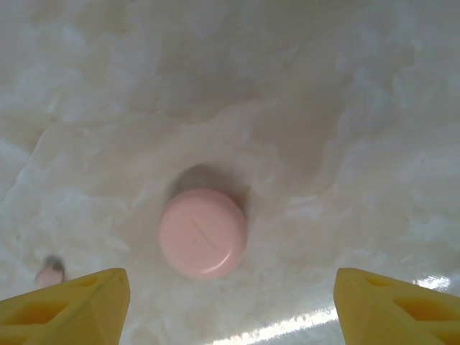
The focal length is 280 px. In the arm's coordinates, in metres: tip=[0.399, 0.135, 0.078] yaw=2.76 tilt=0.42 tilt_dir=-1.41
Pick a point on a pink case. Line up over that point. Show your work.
Pink case: pixel (203, 232)
Spot straight below the gripper: (258, 227)
Error right in the picture ~ -0.025 m
Error up in the picture ~ 0.002 m
Picture right, in the arm's axes = (cos(yaw), sin(yaw)) = (cos(2.76), sin(2.76)) = (-0.928, 0.372)
Picture up, in the arm's axes = (-sin(yaw), cos(yaw)) = (-0.372, -0.928)
Move = error right * picture right + error up * picture up = -0.025 * (-0.928, 0.372) + 0.002 * (-0.372, -0.928) = (0.022, -0.011) m
Target = tip + move = (0.399, 0.135) + (0.022, -0.011) = (0.421, 0.124) m
Length of the move = sqrt(0.022**2 + (-0.011)**2) = 0.025 m
Lined up before the move (within 0.02 m)? 0.025 >= 0.02, so no
